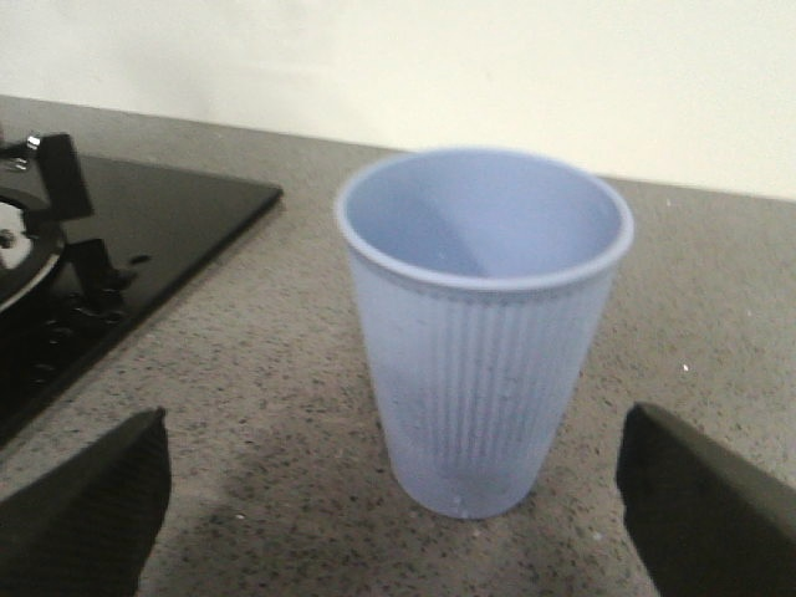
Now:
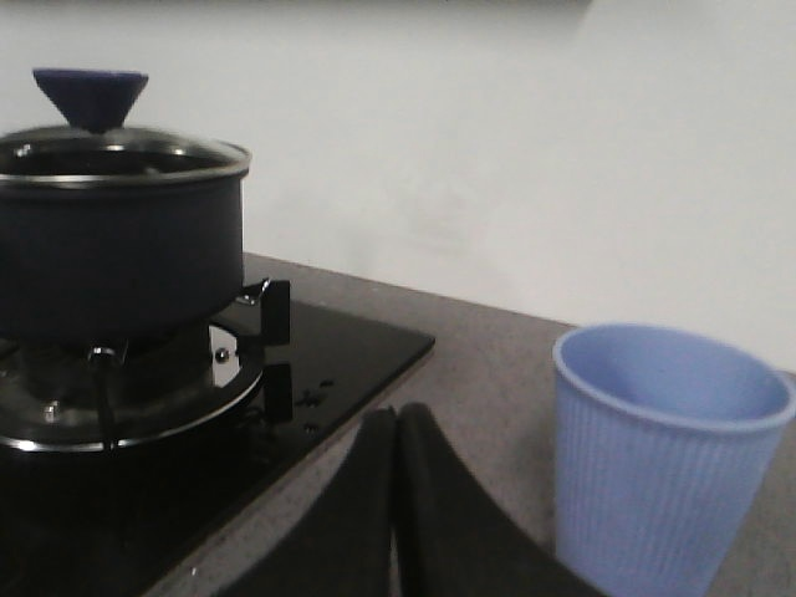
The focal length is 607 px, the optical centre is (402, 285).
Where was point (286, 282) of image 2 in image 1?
[64, 137]
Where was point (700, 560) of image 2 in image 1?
[526, 432]
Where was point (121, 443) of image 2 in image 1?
out of view
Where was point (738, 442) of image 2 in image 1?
[550, 300]
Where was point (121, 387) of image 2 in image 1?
out of view
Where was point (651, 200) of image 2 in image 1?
out of view
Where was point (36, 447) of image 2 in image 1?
out of view
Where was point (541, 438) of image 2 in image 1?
hidden
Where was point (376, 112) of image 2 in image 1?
out of view
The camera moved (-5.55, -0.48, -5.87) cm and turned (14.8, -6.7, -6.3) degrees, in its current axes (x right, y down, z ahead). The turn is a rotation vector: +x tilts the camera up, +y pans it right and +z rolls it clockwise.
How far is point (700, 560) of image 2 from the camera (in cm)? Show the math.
Match in image 1: (526, 432)
Lens distortion: small
Corrected for the turn = (526, 432) rotated by (-14.8, 6.7, 6.3) degrees = (592, 641)
Shift in x = 592 - 700 = -108 px
Pixels from centre = 592 - 402 = 190 px
Depth = (focal length * move right - pixels from centre * move ahead) / shift = (607 * (-5.55) - 190 * (-5.87)) / (-108) = (-3368.85 - (-1115.3)) / (-108) = -2253.55 / (-108) = 20.9 cm
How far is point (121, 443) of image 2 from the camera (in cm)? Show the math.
Match in image 1: out of view, so can't triangulate
Depth: about 32.7 cm
